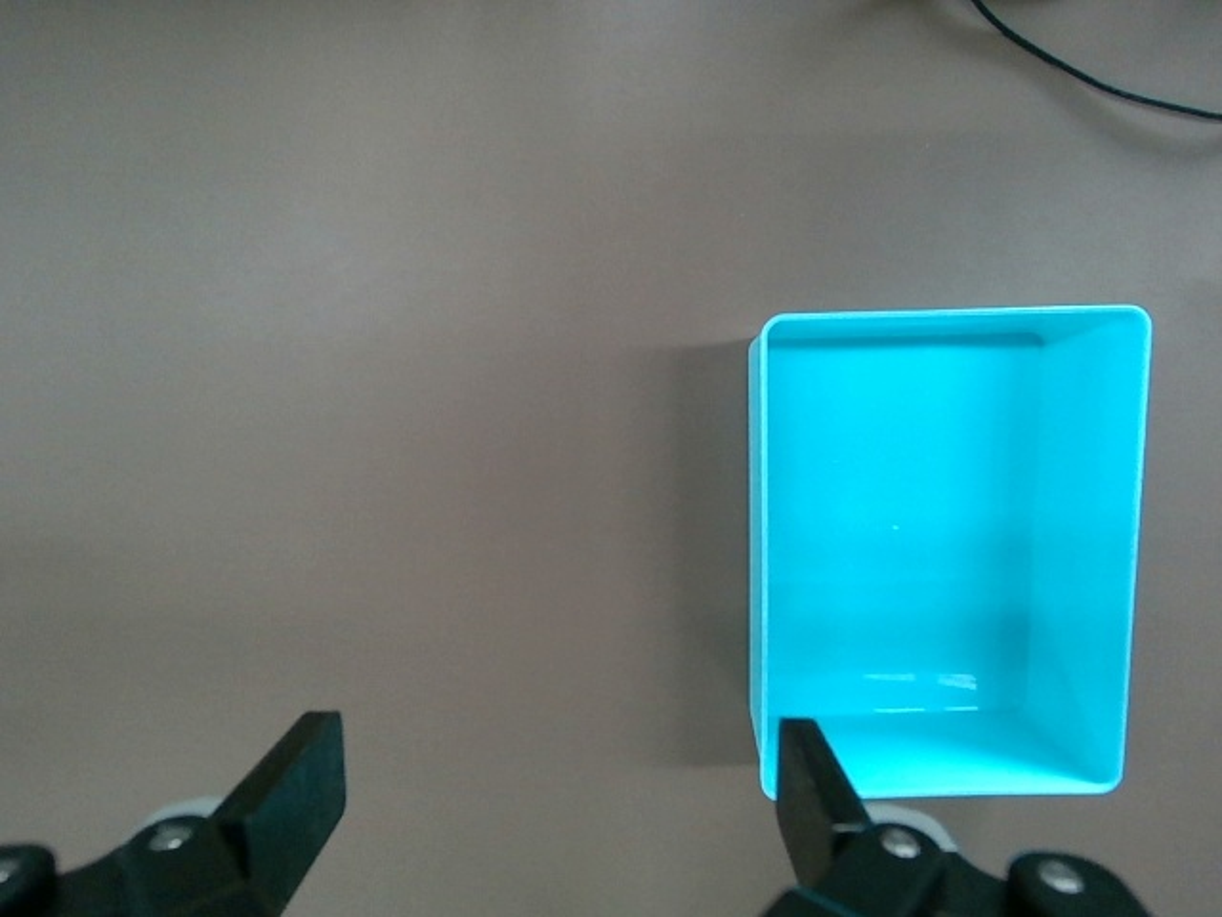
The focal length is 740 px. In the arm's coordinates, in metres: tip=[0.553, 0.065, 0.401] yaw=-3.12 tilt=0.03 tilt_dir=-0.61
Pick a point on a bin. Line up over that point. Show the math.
Bin: pixel (757, 537)
Where the gripper would land: (608, 486)
Offset right in the picture: about 0.106 m
Offset up in the picture: about -0.033 m
Picture right, in the arm's axes = (cos(yaw), sin(yaw)) = (cos(-3.12), sin(-3.12)) = (-1.000, -0.022)
Picture up, in the arm's axes = (-sin(yaw), cos(yaw)) = (0.022, -1.000)
Move = offset right * picture right + offset up * picture up = 0.106 * (-1.000, -0.022) + (-0.033) * (0.022, -1.000) = (-0.107, 0.031) m
Target = tip + move = (0.553, 0.065) + (-0.107, 0.031) = (0.446, 0.096) m
Distance to move = sqrt((-0.107)^2 + 0.031^2) = 0.111 m
Lined up before moving (within 0.02 m)? 0.111 >= 0.02, so no
